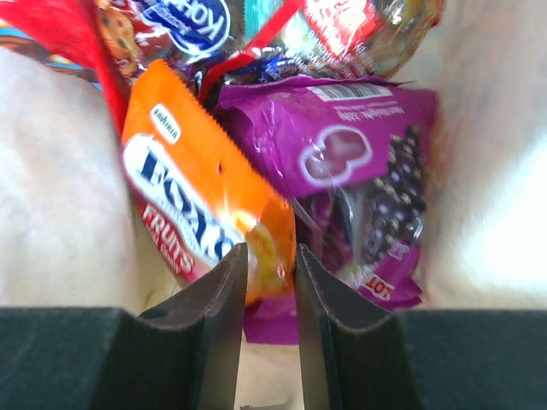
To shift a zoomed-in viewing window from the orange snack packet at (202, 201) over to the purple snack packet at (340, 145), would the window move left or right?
right
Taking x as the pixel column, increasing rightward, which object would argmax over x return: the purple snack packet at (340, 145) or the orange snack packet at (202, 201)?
the purple snack packet
